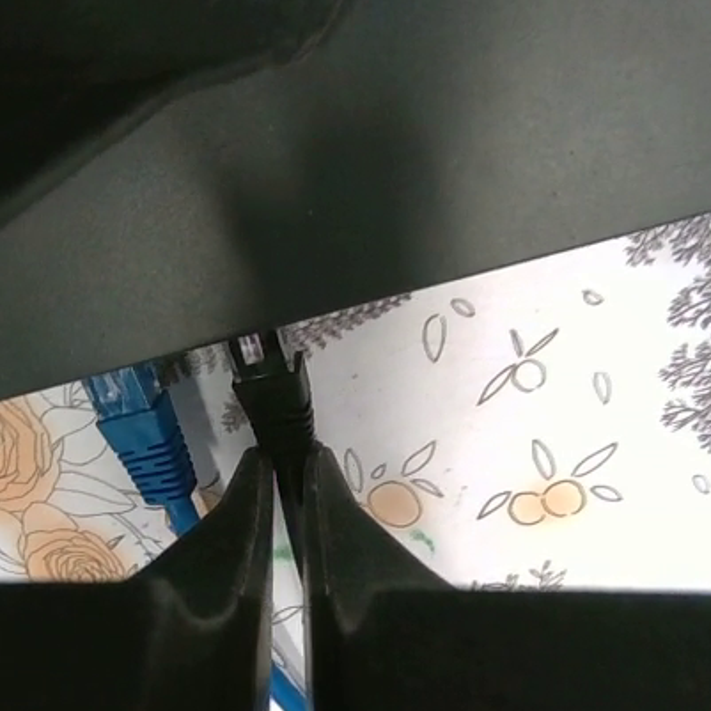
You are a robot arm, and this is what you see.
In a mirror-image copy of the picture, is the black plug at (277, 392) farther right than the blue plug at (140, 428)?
no
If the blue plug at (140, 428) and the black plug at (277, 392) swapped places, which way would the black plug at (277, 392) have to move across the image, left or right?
left
